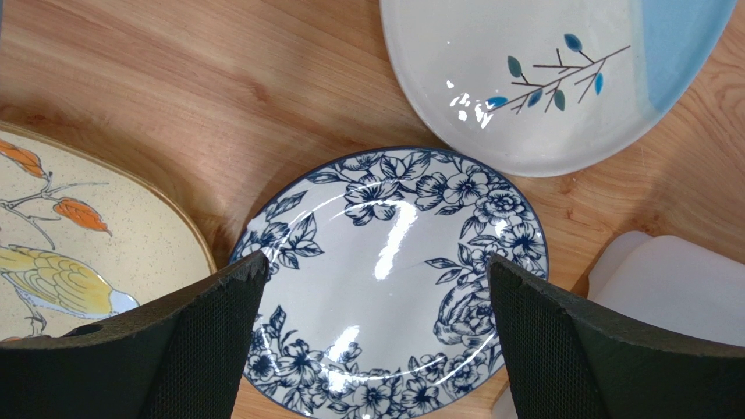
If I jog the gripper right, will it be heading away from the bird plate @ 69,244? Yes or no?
Yes.
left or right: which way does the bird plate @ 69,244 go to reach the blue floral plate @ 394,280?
right
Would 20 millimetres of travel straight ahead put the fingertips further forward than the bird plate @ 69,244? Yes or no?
No.
